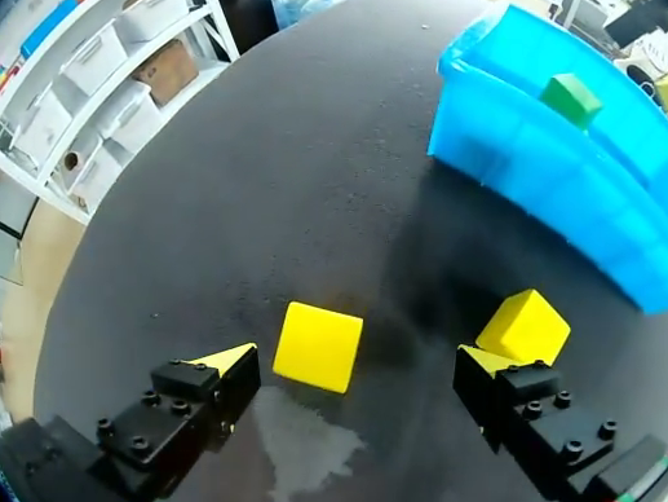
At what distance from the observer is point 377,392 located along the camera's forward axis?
11.8cm

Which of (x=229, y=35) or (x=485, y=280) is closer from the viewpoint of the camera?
(x=485, y=280)

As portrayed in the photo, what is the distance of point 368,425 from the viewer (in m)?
0.113

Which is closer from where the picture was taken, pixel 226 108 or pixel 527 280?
pixel 527 280

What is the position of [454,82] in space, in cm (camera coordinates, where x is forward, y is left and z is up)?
(9.4, -5.1, 7.4)

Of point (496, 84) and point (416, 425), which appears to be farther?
point (416, 425)

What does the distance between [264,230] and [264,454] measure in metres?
0.126

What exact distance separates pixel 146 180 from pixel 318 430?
21.6 centimetres

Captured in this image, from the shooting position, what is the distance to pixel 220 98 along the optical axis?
198 mm

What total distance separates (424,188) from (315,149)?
7.2cm

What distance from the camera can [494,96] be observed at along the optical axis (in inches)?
3.41

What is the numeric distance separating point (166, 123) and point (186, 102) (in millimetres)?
28

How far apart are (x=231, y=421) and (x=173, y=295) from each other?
0.098 m

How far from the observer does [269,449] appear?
0.371ft

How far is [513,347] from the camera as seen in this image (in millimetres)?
89

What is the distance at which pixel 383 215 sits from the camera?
0.147 metres

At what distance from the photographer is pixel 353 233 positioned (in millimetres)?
145

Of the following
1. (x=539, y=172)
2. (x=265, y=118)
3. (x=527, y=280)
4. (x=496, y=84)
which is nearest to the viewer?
(x=496, y=84)

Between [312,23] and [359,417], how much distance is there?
36.0 cm

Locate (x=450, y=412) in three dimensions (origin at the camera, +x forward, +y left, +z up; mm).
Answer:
(110, -56, -81)

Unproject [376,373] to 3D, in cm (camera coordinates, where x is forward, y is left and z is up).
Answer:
(12.1, -2.0, -5.9)

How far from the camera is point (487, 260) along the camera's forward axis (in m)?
0.132

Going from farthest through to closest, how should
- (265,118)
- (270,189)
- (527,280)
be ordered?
1. (265,118)
2. (270,189)
3. (527,280)
